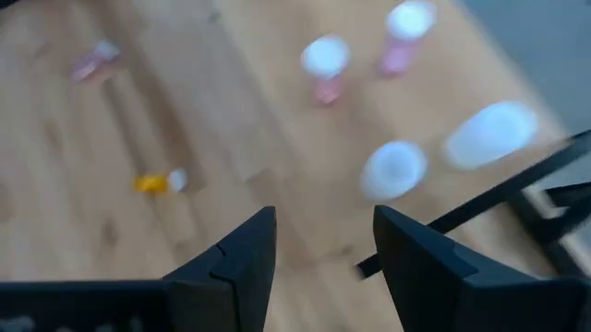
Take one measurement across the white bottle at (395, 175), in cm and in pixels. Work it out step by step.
Physical size ~ 3.3 cm
Opposite edges: (380, 146), (404, 193)
Size in the image = sqrt((404 - 380)**2 + (193 - 146)**2) = 53 px
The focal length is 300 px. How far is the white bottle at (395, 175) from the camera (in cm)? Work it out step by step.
Depth = focal length * physical size / size in the image = 300 * 3.3 / 53 = 18.7 cm
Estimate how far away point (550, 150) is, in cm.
23.6
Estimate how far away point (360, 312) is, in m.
0.362
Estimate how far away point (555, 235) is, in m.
0.328
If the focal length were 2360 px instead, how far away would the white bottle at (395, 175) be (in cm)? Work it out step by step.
Depth = focal length * physical size / size in the image = 2360 * 3.3 / 53 = 146.9 cm
